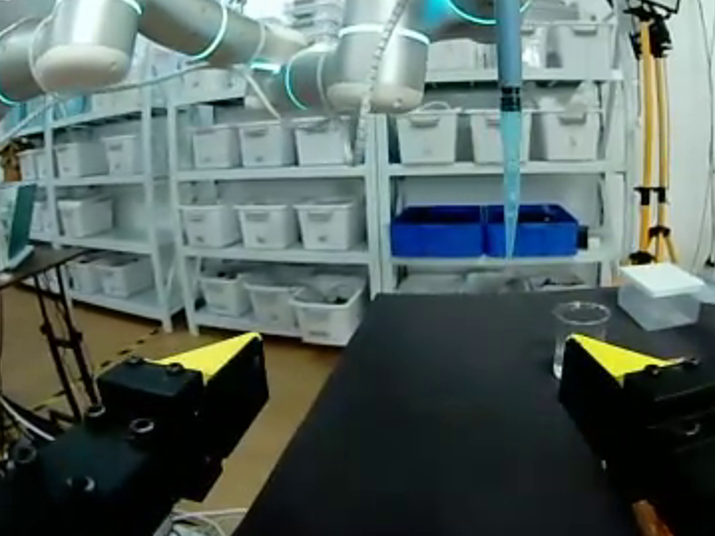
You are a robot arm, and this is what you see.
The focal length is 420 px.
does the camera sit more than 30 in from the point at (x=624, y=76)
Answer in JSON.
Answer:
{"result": true}
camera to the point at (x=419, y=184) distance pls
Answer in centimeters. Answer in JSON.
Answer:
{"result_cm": 235.1}
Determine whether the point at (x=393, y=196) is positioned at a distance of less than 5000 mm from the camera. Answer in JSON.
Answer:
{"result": true}
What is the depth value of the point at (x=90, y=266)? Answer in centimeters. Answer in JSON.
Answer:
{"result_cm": 263.3}
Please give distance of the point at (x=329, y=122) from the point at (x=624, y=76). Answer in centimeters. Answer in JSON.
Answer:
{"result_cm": 140.4}
